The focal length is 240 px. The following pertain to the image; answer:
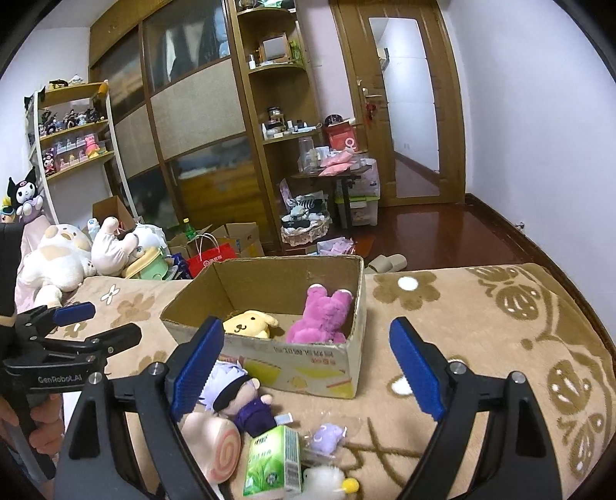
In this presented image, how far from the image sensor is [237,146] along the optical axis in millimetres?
1297

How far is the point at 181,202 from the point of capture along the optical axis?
1.496 metres

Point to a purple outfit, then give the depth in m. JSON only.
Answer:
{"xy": [255, 418], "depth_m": 0.211}

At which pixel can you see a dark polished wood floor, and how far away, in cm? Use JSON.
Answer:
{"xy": [442, 235], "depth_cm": 140.0}

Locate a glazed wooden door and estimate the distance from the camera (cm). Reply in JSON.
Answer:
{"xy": [408, 104], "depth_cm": 146.0}

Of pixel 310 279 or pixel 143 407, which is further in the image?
pixel 310 279

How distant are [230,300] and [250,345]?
205 millimetres

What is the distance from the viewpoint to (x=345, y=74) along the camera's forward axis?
138.1 cm

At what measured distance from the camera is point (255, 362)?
0.781 ft

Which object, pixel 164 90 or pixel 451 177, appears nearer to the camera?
pixel 164 90

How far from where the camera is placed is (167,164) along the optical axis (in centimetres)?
132.3

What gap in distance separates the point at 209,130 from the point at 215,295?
47.45 inches

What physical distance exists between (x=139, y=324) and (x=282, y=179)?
1223mm

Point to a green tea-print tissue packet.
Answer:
(275, 460)

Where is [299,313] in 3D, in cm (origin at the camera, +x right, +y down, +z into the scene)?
(-1.3, 9.4, 37.9)

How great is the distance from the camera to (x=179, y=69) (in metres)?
0.979

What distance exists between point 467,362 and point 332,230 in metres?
1.385

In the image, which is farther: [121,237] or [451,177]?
[451,177]

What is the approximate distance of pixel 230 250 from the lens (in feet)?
3.445

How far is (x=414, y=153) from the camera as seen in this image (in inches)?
65.39

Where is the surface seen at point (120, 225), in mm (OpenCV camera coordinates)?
(-1161, -183, 1135)

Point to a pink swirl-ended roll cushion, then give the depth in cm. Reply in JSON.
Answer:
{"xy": [216, 446], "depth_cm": 16.3}
